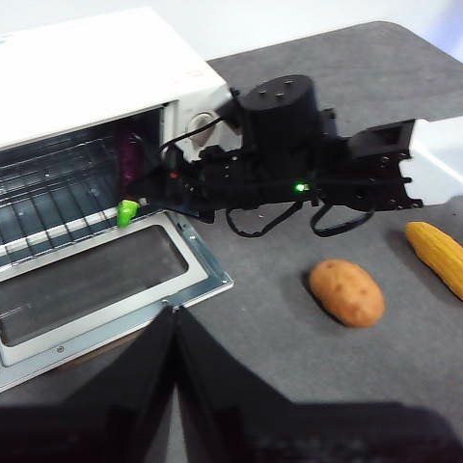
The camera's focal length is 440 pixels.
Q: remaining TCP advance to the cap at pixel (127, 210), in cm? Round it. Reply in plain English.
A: To be level with the cap at pixel (127, 210), the gripper must still advance 41 centimetres.
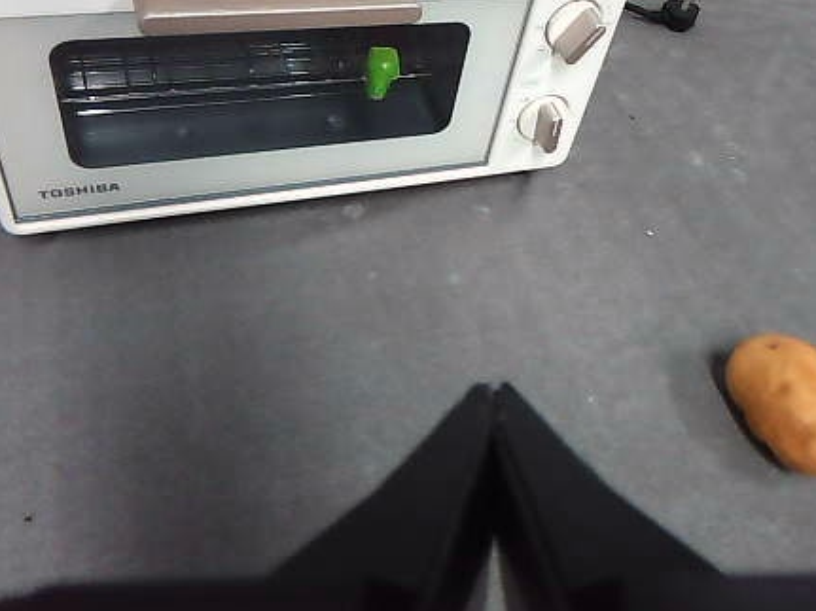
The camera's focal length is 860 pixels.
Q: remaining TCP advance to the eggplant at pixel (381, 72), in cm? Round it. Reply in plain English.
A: To be level with the eggplant at pixel (381, 72), the gripper must still advance 40 centimetres.
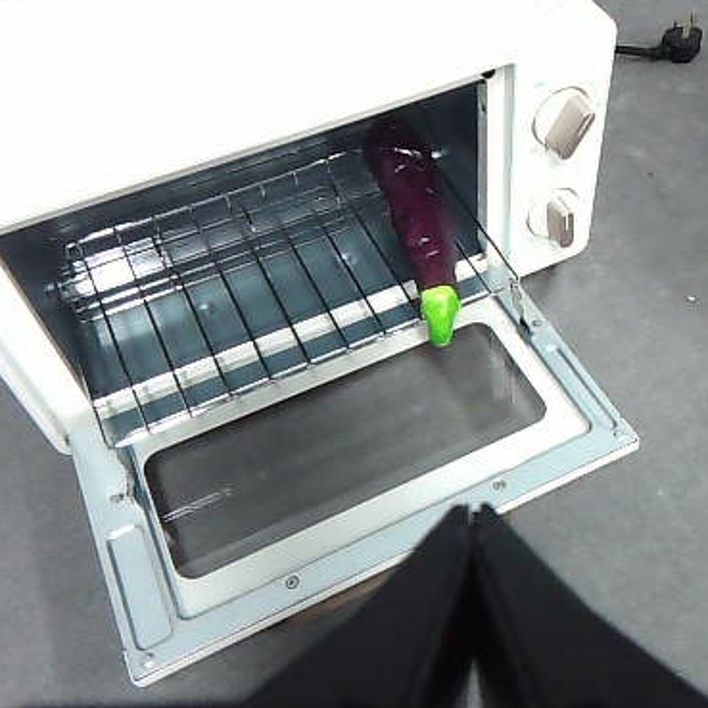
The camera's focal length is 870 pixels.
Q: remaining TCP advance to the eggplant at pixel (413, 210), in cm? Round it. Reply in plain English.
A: To be level with the eggplant at pixel (413, 210), the gripper must still advance 41 centimetres.
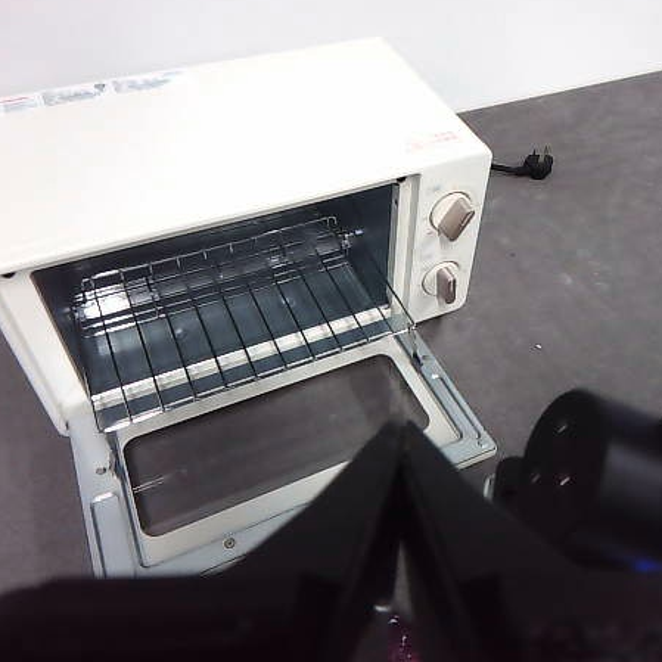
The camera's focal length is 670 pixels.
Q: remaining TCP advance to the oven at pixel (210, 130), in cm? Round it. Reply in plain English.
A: To be level with the oven at pixel (210, 130), the gripper must still advance 42 centimetres.
